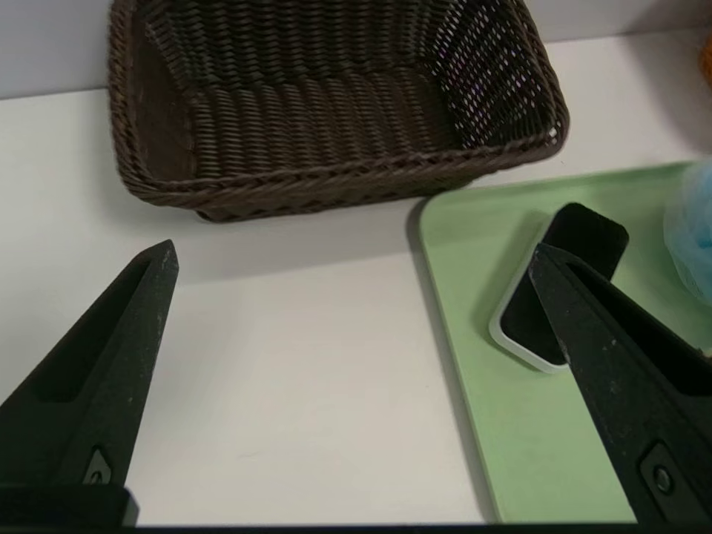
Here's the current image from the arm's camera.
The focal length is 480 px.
farther from camera: the point at [229, 70] or the black block at [555, 290]?
The point at [229, 70].
Is it the case that the point at [631, 385] is closer to the camera than the point at [224, 180]? True or false?
True.
How far is the black block at [555, 290] to the point at [631, 385]?
3 centimeters.
What distance is the point at [343, 58] from the camera at?
44 centimeters.
Tell me how far into the scene the point at [413, 37] sits, measured from the camera.
44 centimeters.
How far from the point at [229, 70] is the point at [224, 180]?
19 centimeters.
